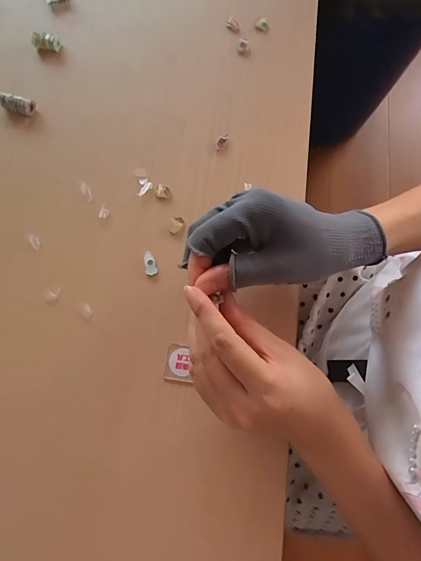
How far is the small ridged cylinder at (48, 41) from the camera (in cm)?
38.1
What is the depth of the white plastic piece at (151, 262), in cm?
31.7
